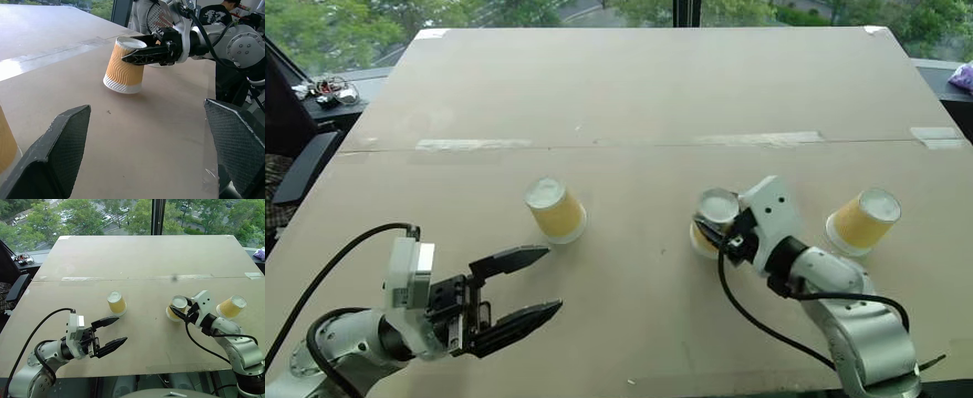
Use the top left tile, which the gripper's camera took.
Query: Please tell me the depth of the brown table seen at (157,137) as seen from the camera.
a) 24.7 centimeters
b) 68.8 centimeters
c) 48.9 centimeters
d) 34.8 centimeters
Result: a) 24.7 centimeters
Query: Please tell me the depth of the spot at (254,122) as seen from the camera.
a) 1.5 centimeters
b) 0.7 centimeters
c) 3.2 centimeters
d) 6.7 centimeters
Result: d) 6.7 centimeters
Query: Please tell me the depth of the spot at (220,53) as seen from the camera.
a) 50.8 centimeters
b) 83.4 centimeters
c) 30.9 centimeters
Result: c) 30.9 centimeters
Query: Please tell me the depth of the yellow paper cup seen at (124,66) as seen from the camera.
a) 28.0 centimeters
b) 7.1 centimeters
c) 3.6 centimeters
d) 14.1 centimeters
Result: a) 28.0 centimeters
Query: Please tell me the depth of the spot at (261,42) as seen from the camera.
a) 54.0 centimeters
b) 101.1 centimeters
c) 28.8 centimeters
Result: c) 28.8 centimeters
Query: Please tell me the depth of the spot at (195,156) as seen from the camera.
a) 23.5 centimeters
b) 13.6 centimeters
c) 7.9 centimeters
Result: a) 23.5 centimeters
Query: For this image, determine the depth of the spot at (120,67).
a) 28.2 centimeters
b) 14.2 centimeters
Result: a) 28.2 centimeters
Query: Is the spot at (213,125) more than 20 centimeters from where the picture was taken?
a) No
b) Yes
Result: a) No
